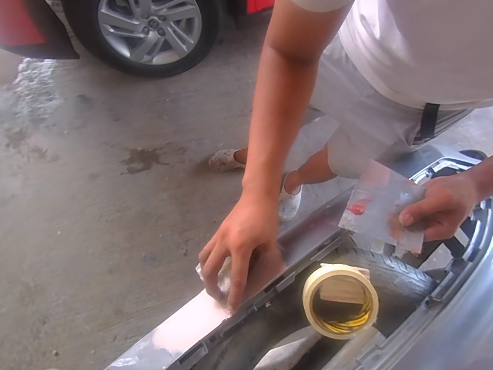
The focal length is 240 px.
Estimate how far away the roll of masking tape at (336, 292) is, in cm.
33.0
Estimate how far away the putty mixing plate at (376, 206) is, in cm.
33.9
